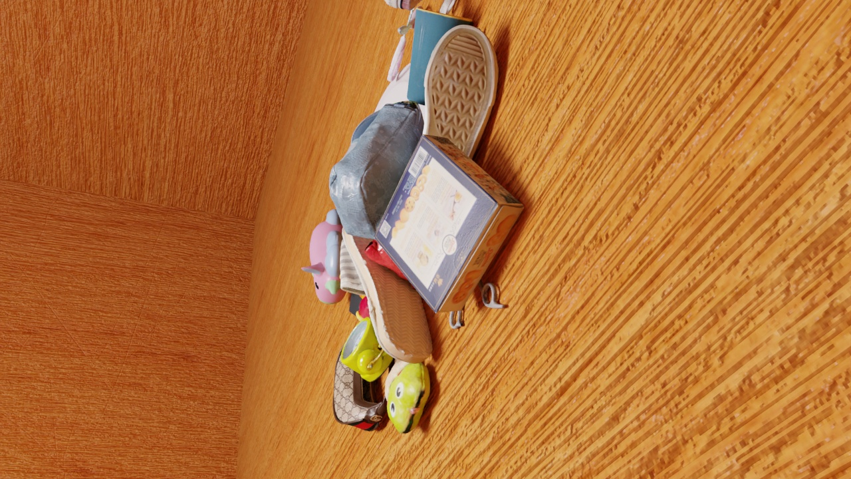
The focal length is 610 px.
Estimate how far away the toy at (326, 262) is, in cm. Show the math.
Opposite edges: (329, 211), (334, 303)
Real size across the line of sight ≈ 18.3 cm
Apparent size = √((334 - 329)² + (303 - 211)²) = 92 px
Depth = focal length · real size / apparent size = 610 · 18.3 / 92 = 121.3 cm
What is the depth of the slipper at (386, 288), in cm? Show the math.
Opposite edges: (370, 239), (412, 363)
Real size across the line of sight ≈ 18.0 cm
Apparent size = √((412 - 370)² + (363 - 239)²) = 131 px
Depth = focal length · real size / apparent size = 610 · 18.0 / 131 = 83.8 cm
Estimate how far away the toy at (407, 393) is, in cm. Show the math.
Opposite edges: (408, 363), (404, 433)
Real size across the line of sight ≈ 9.2 cm
Apparent size = √((408 - 404)² + (433 - 363)²) = 70 px
Depth = focal length · real size / apparent size = 610 · 9.2 / 70 = 80.2 cm
